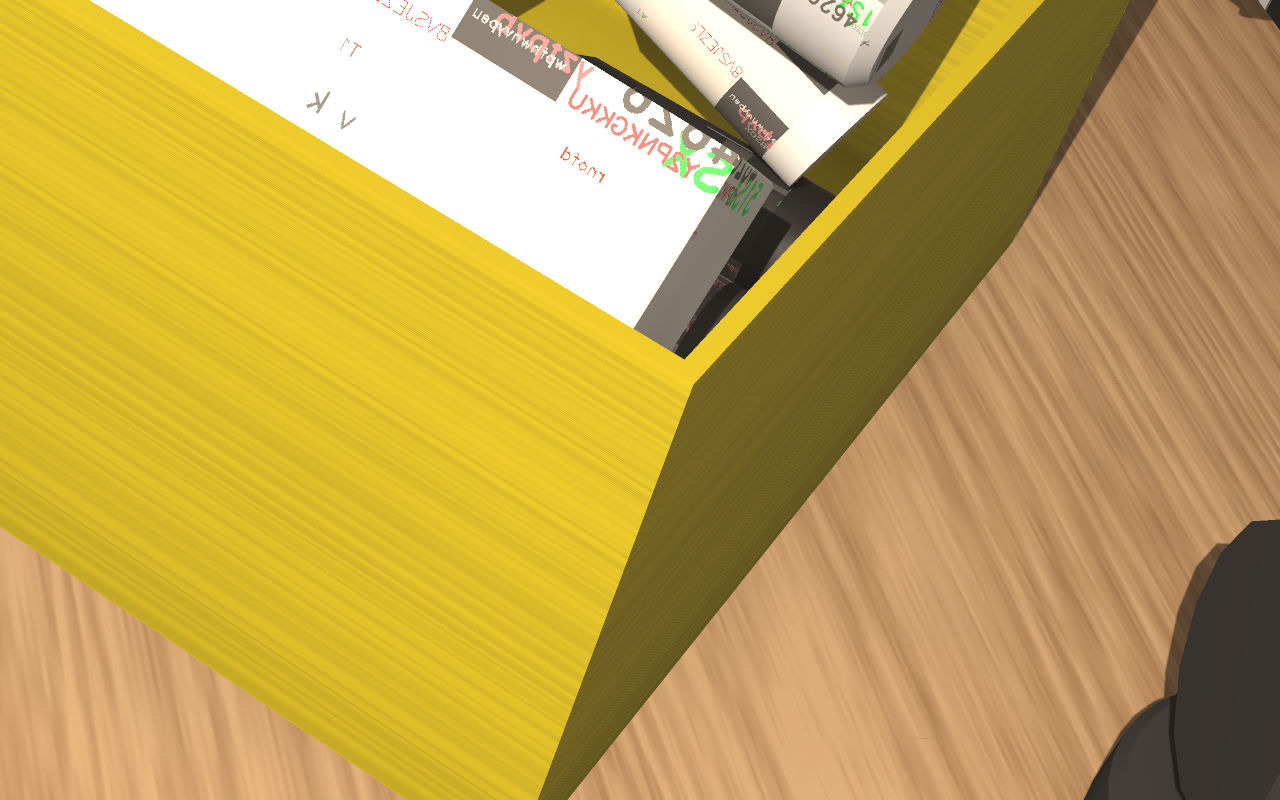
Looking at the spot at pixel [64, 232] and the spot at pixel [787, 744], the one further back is the spot at pixel [787, 744].
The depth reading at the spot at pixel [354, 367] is 62 centimetres.
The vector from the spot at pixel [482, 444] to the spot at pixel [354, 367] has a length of 4 centimetres.
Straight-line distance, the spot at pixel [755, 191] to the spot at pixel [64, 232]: 21 centimetres.
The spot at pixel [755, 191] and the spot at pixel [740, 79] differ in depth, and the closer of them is the spot at pixel [755, 191].
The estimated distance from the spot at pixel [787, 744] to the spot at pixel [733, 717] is 2 centimetres.
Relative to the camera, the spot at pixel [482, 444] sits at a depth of 61 centimetres.
